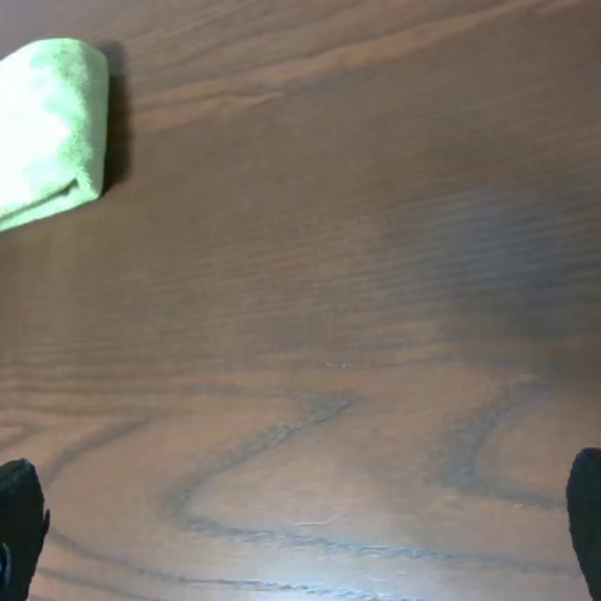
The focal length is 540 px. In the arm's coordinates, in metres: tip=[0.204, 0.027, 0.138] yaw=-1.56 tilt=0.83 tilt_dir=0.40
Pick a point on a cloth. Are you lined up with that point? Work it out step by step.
Cloth: pixel (9, 164)
Going straight down, the gripper lands at: (431, 487)
Gap right in the picture ≈ -0.244 m
Gap up in the picture ≈ 0.190 m
Picture right, in the arm's axes = (cos(yaw), sin(yaw)) = (cos(-1.56), sin(-1.56)) = (0.011, -1.000)
Picture up, in the arm's axes = (-sin(yaw), cos(yaw)) = (1.000, 0.011)
Move = gap right * picture right + gap up * picture up = -0.244 * (0.011, -1.000) + 0.190 * (1.000, 0.011) = (0.187, 0.246) m
New position = tip + move = (0.204, 0.027) + (0.187, 0.246) = (0.391, 0.273) m
Distance to move = sqrt(0.187^2 + 0.246^2) = 0.309 m
Lined up (within 0.02 m)? 0.309 >= 0.02, so no
